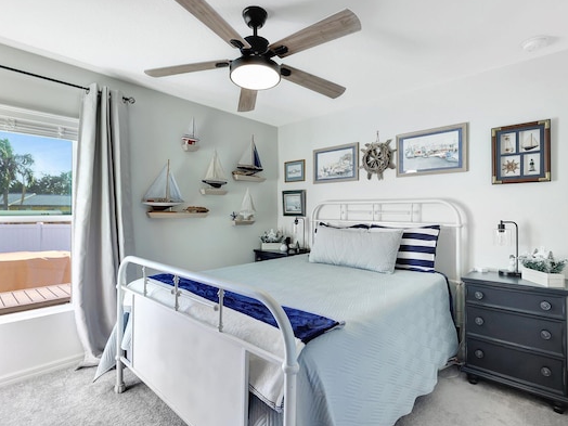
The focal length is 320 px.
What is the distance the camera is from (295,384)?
106 centimetres

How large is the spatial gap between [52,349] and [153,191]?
1.46 m

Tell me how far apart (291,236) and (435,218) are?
69.4 inches

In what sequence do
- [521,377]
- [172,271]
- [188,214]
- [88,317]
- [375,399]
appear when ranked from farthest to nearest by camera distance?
[188,214] → [88,317] → [521,377] → [172,271] → [375,399]

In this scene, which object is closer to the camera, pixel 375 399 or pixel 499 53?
pixel 375 399

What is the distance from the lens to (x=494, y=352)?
6.97 feet

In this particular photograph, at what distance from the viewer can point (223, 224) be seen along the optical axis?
12.0 ft

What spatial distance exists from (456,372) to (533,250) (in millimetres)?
1078

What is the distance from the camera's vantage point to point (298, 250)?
3708mm

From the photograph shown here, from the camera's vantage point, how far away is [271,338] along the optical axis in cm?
124

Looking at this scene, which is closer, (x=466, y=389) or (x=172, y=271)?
(x=172, y=271)

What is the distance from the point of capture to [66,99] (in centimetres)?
260

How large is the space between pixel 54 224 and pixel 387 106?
316 cm

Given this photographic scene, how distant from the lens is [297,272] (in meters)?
2.58

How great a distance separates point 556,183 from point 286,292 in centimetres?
208

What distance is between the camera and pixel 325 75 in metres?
2.66

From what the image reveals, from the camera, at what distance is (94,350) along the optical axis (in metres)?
2.57

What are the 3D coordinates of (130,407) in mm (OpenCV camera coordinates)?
(-949, 1205, 2007)

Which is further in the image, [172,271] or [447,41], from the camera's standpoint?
[447,41]

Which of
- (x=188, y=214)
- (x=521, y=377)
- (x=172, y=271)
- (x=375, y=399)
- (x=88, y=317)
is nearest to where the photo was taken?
(x=375, y=399)

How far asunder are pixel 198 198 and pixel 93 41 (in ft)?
5.28

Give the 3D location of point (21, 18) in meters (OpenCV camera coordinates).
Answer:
(-1.58, -1.16, 2.00)

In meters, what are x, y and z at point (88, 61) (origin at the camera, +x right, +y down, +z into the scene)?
(-1.50, -1.16, 2.53)
